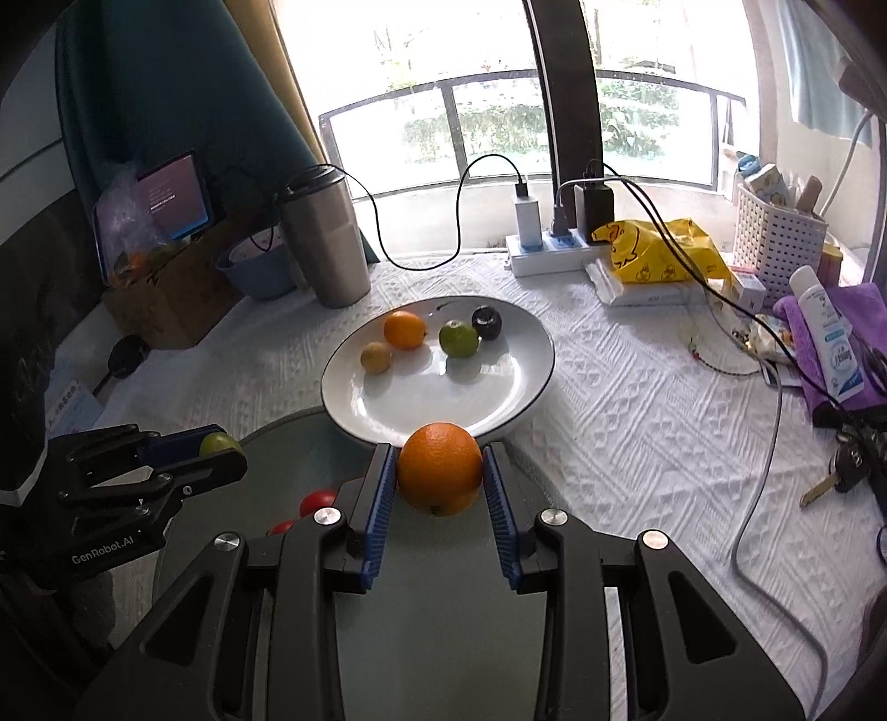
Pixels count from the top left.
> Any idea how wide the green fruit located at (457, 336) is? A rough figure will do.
32 mm.
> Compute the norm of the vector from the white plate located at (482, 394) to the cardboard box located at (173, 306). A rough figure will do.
438 mm.
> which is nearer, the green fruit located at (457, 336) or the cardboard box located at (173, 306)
The green fruit.
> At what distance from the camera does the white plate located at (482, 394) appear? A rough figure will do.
247 mm.
